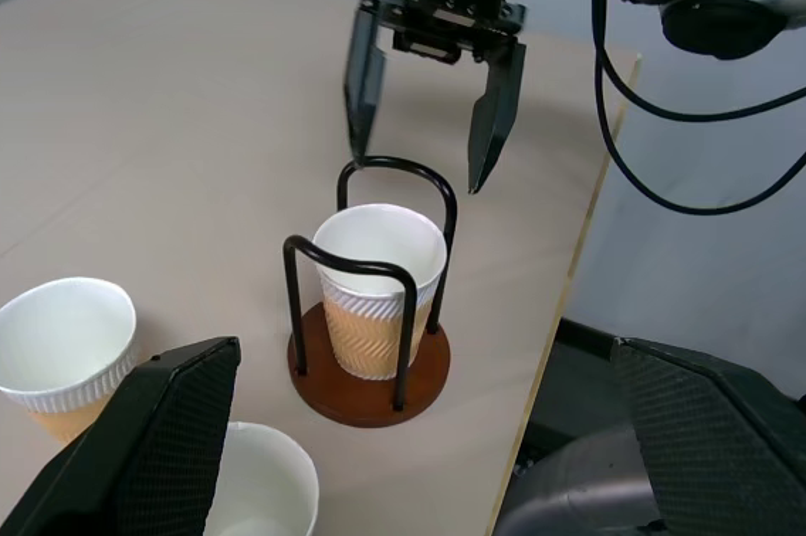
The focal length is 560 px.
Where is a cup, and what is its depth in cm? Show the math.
Position in the image: (57, 349)
Edges: (16, 401), (112, 284)
Size in the image = sqrt((112 - 16)^2 + (401 - 284)^2) = 151 px
Actual size ≈ 7.4 cm
Depth = focal length * actual size / size in the image = 560 * 7.4 / 151 = 27.4 cm
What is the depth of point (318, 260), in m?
0.263
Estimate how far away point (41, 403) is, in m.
0.252
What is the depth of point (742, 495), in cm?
6.9
